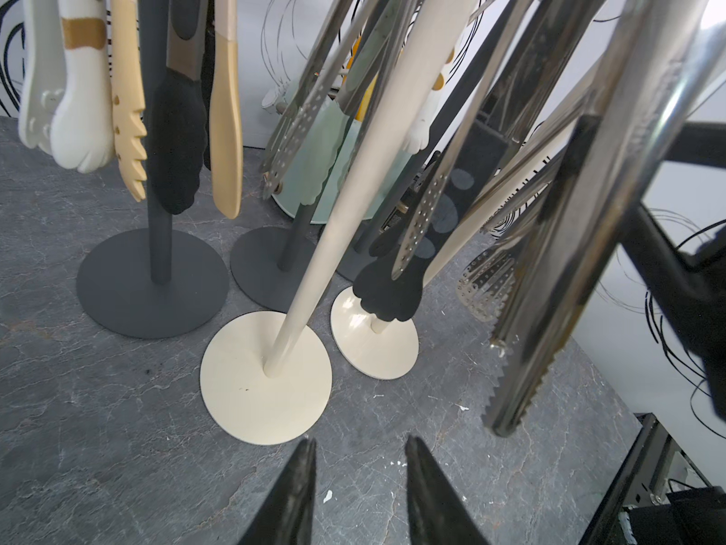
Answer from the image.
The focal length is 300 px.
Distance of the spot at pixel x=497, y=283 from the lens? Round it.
24 centimetres

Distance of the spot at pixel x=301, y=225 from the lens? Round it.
36 centimetres

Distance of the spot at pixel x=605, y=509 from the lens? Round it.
43 centimetres

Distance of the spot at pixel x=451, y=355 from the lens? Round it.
47 centimetres

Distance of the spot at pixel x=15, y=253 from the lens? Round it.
29 centimetres

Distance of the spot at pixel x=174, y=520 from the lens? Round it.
23 centimetres

